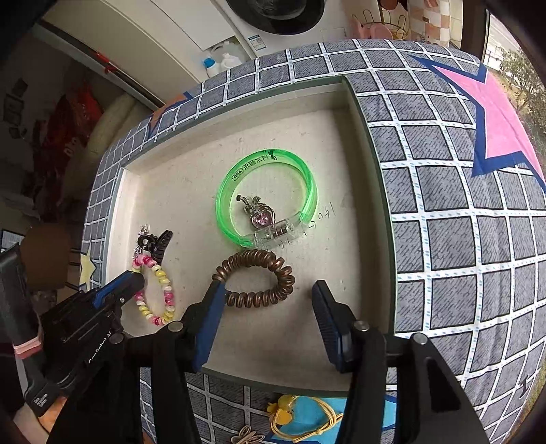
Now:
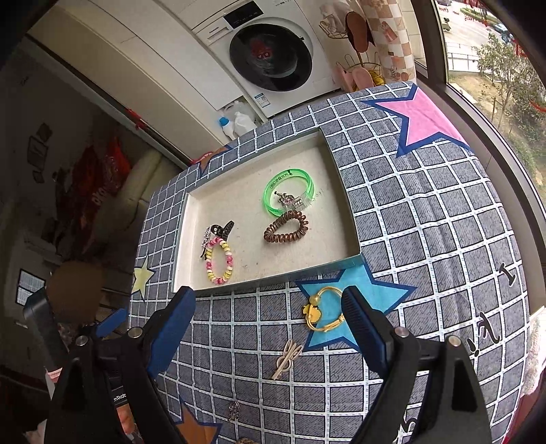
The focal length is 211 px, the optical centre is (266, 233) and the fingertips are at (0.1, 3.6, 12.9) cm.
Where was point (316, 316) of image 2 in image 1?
[285, 419]
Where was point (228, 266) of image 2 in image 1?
[168, 306]
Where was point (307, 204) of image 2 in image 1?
[299, 233]
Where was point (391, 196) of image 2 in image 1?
[456, 257]
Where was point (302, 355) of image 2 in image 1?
[262, 442]
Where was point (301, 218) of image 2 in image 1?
[280, 271]
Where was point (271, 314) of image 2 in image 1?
[223, 391]
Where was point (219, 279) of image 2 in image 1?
[157, 318]
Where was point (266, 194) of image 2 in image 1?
[223, 194]
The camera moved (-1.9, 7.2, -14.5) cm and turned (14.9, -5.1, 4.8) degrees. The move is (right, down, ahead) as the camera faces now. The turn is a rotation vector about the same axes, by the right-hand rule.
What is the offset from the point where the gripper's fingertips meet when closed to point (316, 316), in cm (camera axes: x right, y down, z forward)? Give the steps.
Same point in image 1: (285, 419)
Lens distortion: too large to triangulate
Depth ≈ 21.4 cm
Right of the camera ≈ 5.4 cm
Down from the camera ≈ 9.1 cm
Offset = (right, down, depth) - fingertips = (5.4, 9.1, 21.4) - (0.1, 3.6, 12.9) = (5.3, 5.5, 8.5) cm
Between the fingers? no
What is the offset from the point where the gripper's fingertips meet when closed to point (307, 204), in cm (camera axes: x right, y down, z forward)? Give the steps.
Same point in image 1: (299, 233)
Lens distortion: small
With the camera's turn undone = (299, 233) rotated by (-14.9, 5.1, -4.8) degrees = (322, 286)
Shift in y = 286 - 204 = 82 px
Pixels from centre = 286 - 233 = 53 px
Depth = (focal length × move down - pixels from centre × move ahead) / shift = (211 × 7.2 - 53 × (-14.5)) / 82 = (1519.2 - (-768.5)) / 82 = 2287.7 / 82 = 27.9 cm
Right of the camera = (x - centre x) × depth / focal length = (307 - 266) × 27.9 / 211 = 5.4 cm
Down from the camera = (y - centre y) × depth / focal length = (204 - 233) × 27.9 / 211 = -3.8 cm
Offset = (right, down, depth) - fingertips = (5.4, -3.8, 27.9) - (0.1, 3.6, 12.9) = (5.3, -7.4, 15.0) cm
Between the fingers? no
